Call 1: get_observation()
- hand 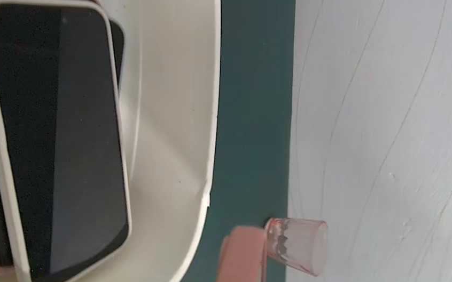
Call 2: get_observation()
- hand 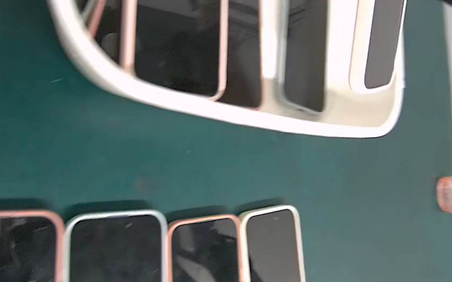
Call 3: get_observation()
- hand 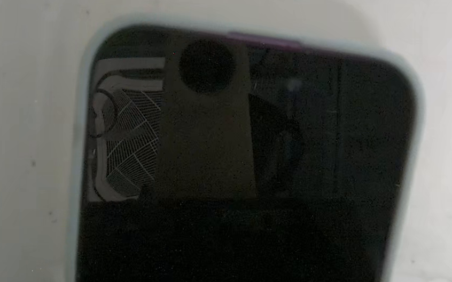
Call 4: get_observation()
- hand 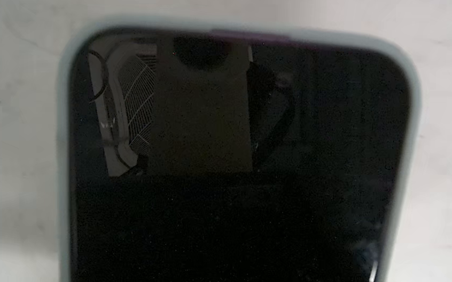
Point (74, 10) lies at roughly 3.8 inches from the camera.
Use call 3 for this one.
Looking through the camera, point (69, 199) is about 3.2 inches away.
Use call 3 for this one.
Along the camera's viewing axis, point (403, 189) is 3.3 inches out.
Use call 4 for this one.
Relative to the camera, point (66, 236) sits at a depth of 3.0 inches.
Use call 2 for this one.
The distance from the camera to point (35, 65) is 9.3 inches.
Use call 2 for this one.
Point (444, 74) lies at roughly 25.6 inches from the camera.
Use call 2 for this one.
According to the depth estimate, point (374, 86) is 11.0 inches from the camera.
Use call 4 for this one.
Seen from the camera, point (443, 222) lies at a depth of 4.9 inches.
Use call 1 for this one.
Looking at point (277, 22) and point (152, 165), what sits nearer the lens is point (152, 165).
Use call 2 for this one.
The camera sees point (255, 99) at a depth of 13.4 inches.
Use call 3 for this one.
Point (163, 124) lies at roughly 2.9 inches from the camera.
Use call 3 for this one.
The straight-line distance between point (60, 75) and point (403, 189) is 3.2 inches.
